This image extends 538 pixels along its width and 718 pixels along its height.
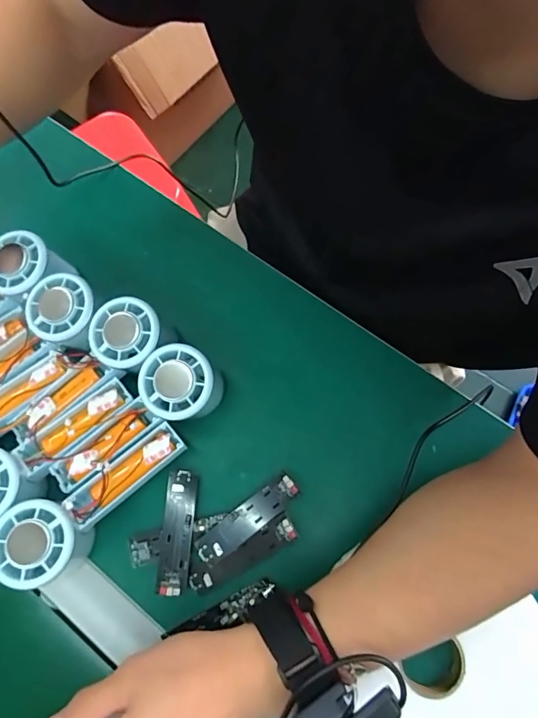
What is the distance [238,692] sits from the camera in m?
0.26

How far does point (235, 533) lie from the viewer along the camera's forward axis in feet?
1.14

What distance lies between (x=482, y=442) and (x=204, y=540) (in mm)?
232

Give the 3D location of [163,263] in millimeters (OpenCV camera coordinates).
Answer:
(-103, -94, 425)

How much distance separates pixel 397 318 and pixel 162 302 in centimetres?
21.7

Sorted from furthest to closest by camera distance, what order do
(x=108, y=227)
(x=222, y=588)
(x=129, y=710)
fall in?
1. (x=108, y=227)
2. (x=222, y=588)
3. (x=129, y=710)

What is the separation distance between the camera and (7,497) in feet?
1.04

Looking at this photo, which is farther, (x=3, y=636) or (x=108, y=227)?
(x=3, y=636)

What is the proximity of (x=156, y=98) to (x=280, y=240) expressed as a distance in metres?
0.83

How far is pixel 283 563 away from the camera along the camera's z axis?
1.121 ft

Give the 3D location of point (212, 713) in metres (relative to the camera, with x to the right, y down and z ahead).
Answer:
(-0.032, 0.204, 0.250)

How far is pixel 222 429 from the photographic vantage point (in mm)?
381

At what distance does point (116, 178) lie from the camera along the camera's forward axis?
44.8 cm

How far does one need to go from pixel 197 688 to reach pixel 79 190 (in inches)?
17.51

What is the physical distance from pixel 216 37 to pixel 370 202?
147mm

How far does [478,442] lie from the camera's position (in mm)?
337

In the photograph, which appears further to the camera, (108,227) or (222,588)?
(108,227)

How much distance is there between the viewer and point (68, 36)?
1.143ft

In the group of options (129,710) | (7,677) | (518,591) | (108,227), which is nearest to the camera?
(129,710)

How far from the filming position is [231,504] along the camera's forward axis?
1.175 feet

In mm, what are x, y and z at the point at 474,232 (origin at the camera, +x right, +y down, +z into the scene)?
(118, -73, 250)

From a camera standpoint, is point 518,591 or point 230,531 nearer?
point 518,591

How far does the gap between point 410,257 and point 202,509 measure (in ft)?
0.83
